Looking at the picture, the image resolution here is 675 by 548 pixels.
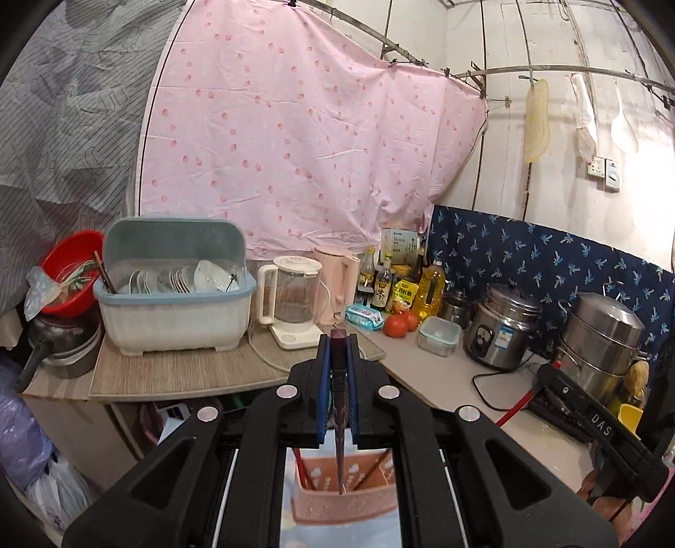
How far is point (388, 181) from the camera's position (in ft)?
3.497

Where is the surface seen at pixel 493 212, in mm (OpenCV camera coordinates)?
(748, -297, 1068)

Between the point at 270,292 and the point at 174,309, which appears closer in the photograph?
the point at 174,309

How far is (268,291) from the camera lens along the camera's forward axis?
69.0 centimetres

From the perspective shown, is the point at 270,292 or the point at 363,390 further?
the point at 270,292

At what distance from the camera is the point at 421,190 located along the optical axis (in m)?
1.125

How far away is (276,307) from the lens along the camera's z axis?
2.359 ft

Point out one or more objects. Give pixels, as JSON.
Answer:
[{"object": "dark chopstick", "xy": [338, 380]}, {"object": "pink basket", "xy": [346, 502]}]

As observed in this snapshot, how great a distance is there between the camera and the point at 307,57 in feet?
2.120

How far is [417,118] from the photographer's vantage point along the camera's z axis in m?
0.959

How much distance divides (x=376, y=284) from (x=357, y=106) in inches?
28.97

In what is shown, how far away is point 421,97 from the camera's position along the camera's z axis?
0.918 meters

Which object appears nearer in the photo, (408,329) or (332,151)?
(332,151)

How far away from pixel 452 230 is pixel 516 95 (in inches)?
32.92

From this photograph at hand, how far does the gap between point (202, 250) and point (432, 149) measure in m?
1.017

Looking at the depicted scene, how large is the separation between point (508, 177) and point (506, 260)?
41.6 centimetres

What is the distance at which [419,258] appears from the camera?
3.848 feet

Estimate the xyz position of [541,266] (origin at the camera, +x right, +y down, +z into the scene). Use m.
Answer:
(0.807, -0.029, 0.797)
